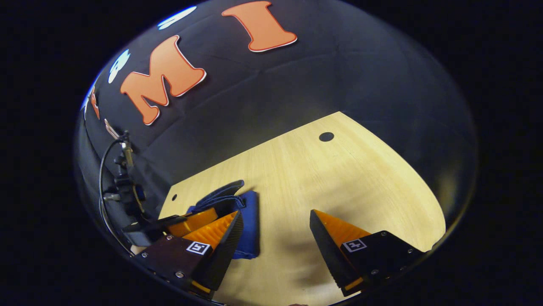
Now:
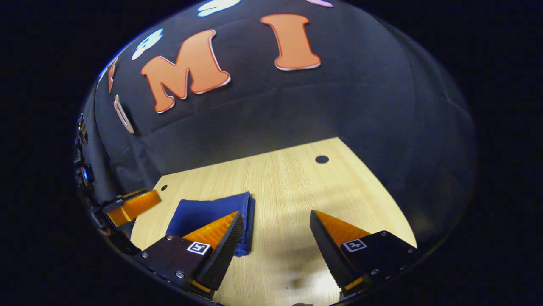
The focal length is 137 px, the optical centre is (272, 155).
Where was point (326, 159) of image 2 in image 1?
[331, 136]
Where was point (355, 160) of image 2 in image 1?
[363, 133]
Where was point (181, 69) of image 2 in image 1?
[156, 78]
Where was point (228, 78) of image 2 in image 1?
[204, 73]
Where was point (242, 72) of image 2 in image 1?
[217, 64]
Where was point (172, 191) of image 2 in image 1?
[182, 199]
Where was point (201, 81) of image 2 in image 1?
[179, 83]
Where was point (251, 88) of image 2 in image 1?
[231, 77]
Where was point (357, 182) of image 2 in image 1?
[371, 157]
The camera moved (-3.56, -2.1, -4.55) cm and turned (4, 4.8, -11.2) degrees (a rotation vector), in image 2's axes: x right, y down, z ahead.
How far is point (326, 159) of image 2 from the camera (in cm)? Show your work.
Match in image 1: (331, 136)
Lens distortion: small
With the camera's turn undone = (331, 136) rotated by (-4, -4.8, 11.2) degrees = (319, 156)
Parallax in x = 319 - 326 = -7 px, too small to triangulate
Depth ≈ 50.4 cm
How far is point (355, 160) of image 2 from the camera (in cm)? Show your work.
Match in image 1: (363, 133)
Lens distortion: too large to triangulate
Depth ≈ 45.3 cm
